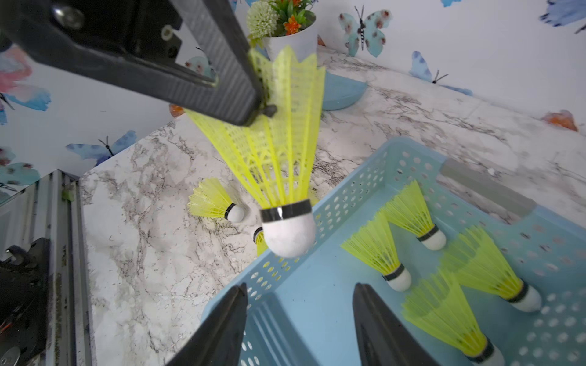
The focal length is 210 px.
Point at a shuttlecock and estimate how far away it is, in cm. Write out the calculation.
Pixel: (406, 209)
Opposite edges: (398, 193), (427, 247)
Size in pixels = √((427 − 398)² + (247 − 193)²) = 61 px
Physical size ≈ 7.3 cm
Depth = focal length × physical size ÷ size in pixels = 210 × 7.3 ÷ 61 = 25.1 cm
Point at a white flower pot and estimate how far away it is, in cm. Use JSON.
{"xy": [302, 41], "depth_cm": 43.0}
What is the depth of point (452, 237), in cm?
25.5
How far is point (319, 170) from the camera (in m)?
0.360
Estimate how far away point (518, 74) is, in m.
0.332
